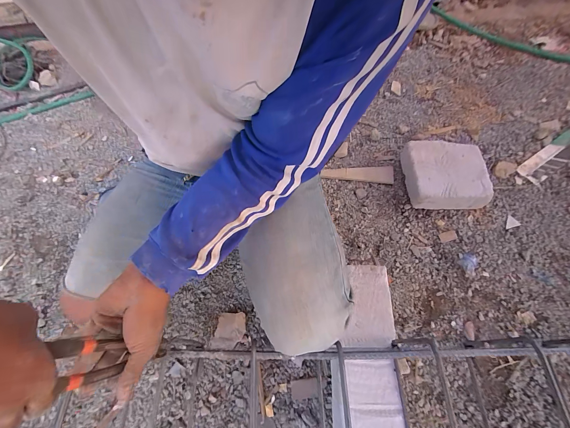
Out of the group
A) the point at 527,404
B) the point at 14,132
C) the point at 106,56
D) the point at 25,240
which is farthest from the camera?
the point at 14,132

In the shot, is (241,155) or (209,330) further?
(209,330)

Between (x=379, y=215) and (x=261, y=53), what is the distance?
2.135ft

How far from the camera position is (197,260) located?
0.992 feet

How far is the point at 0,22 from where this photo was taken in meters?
1.580

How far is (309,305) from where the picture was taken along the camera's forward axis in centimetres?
31.4

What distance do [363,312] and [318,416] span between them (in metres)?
0.289

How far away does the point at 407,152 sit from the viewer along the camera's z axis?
2.564 ft

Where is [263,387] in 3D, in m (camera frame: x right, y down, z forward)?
(-0.050, 0.396, 0.599)

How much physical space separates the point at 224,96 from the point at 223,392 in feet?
2.092

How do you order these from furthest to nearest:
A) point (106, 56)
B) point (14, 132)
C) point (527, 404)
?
point (14, 132) > point (527, 404) > point (106, 56)

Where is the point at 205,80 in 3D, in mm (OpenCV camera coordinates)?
(-66, -110, 217)

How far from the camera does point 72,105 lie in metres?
1.115

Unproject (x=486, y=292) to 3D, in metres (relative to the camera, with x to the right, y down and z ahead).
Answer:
(0.507, 0.197, 0.660)

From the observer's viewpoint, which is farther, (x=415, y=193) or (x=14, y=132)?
(x=14, y=132)

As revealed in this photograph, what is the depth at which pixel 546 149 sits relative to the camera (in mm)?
757

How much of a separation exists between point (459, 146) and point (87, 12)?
0.825 meters

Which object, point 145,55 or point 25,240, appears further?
point 25,240

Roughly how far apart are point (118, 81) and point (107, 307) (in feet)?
0.779

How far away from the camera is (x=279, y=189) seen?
331 millimetres

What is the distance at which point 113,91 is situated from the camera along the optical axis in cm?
25.0

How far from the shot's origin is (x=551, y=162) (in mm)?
759

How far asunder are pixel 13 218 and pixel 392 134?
130.2 cm
